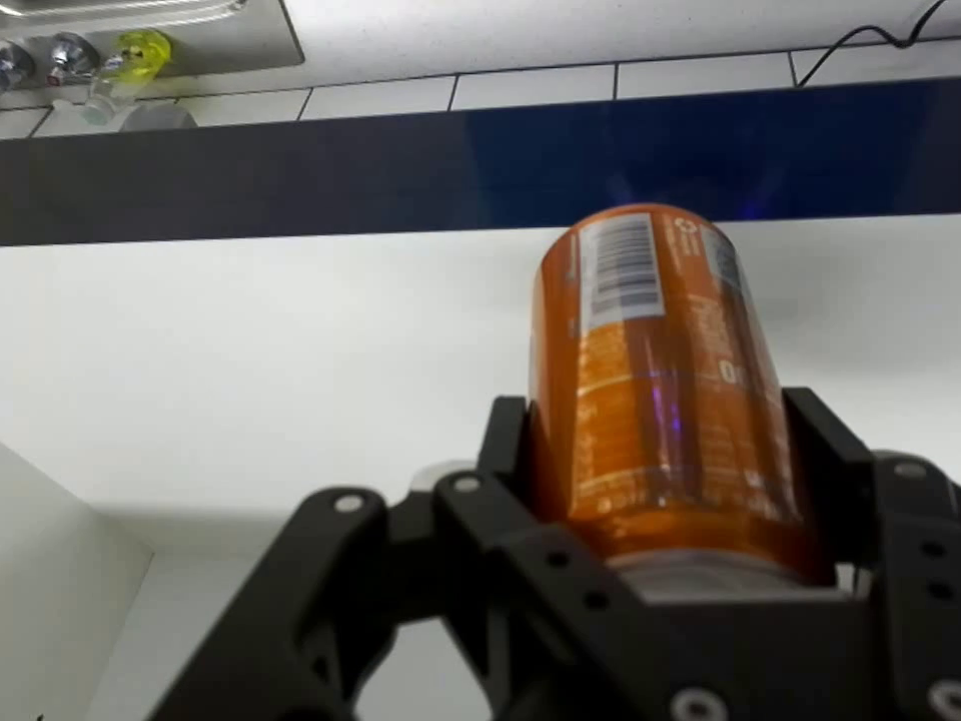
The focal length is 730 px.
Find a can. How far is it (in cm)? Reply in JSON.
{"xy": [663, 469], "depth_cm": 12.4}
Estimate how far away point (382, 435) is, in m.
0.374
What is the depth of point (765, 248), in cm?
24.6
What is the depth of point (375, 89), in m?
0.955
